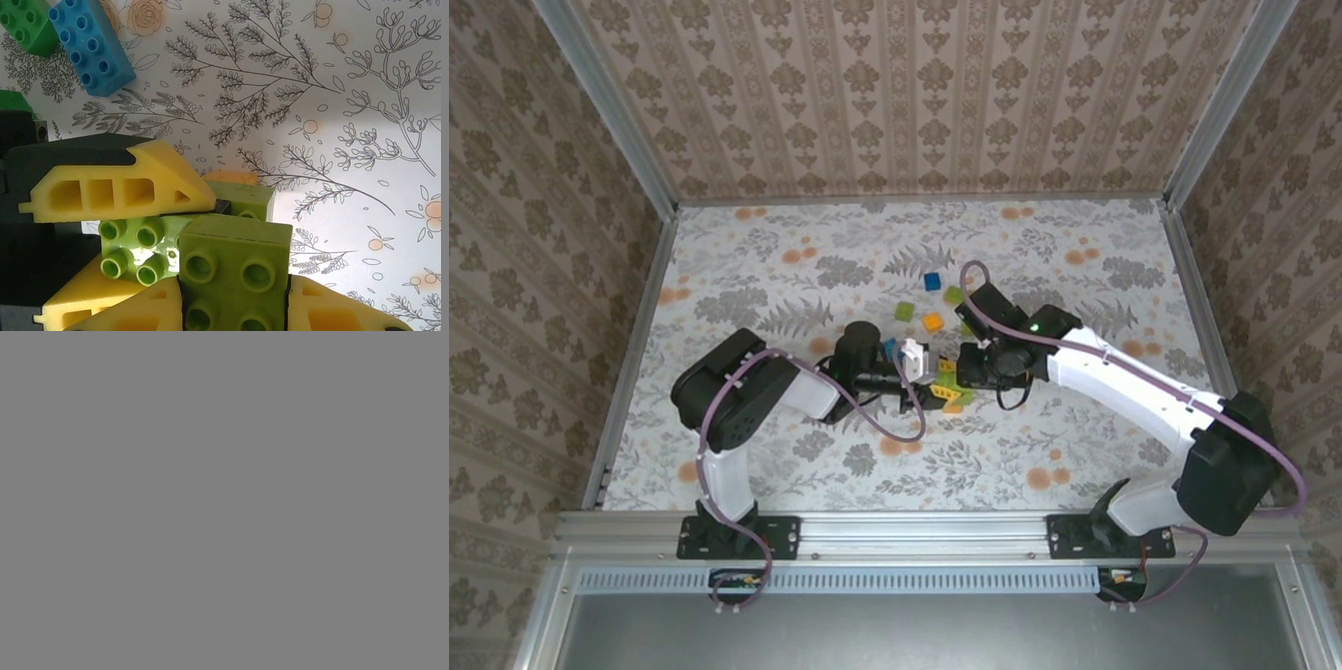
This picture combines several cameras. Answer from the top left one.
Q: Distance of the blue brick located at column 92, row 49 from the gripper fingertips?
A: 188 millimeters
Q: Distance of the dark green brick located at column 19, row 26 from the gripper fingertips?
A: 243 millimeters
